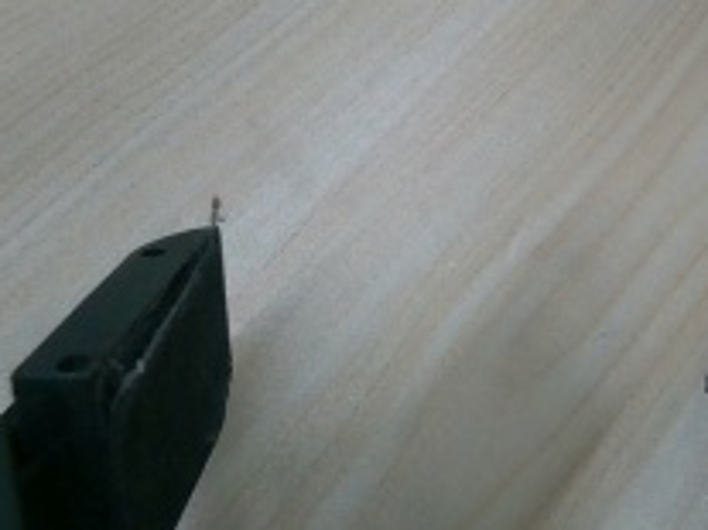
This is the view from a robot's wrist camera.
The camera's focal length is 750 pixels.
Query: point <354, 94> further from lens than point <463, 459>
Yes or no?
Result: yes
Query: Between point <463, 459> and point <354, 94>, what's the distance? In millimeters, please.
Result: 67 mm or so.
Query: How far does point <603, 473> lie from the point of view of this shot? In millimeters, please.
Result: About 115 mm from the camera.
